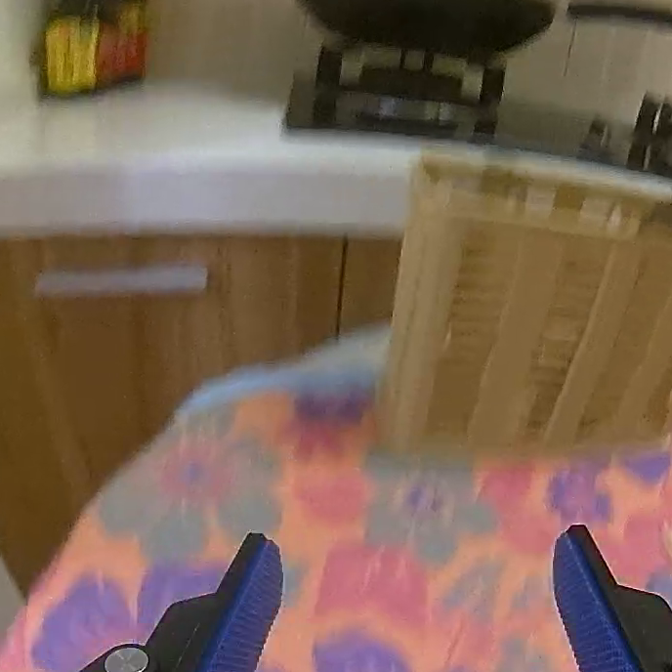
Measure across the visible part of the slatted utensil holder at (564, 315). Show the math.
True span: about 15.7 cm
Opposite edges: (554, 451), (586, 177)
Apparent span = sqrt((586 - 554)^2 + (451 - 177)^2) = 276 px
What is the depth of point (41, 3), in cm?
52.9
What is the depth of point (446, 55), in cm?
58.2
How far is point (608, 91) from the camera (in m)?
0.95
